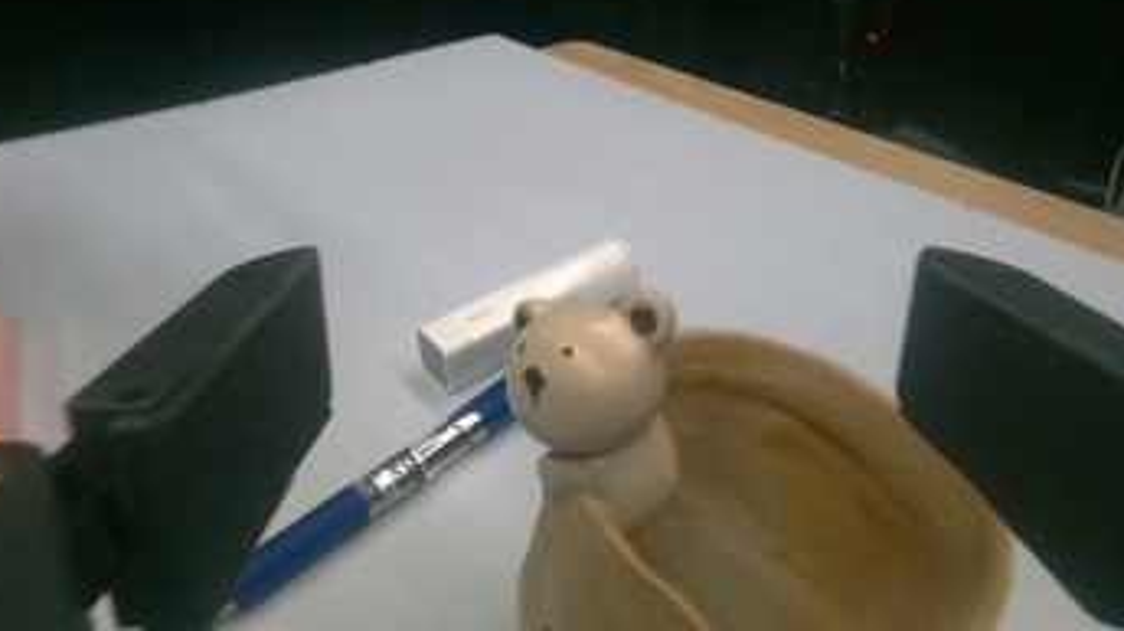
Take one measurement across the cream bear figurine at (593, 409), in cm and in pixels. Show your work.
True size ≈ 2.3 cm
Opposite edges: (515, 411), (658, 408)
Apparent size = √((658 − 515)² + (411 − 408)²) = 143 px
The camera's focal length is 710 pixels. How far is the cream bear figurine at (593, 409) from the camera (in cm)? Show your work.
Distance = focal length × true size / apparent size = 710 × 2.3 / 143 = 11.4 cm
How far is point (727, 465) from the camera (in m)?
0.171
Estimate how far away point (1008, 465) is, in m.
0.077
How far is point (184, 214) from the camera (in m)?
0.346
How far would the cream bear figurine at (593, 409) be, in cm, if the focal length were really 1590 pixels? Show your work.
Distance = focal length × true size / apparent size = 1590 × 2.3 / 143 = 25.6 cm
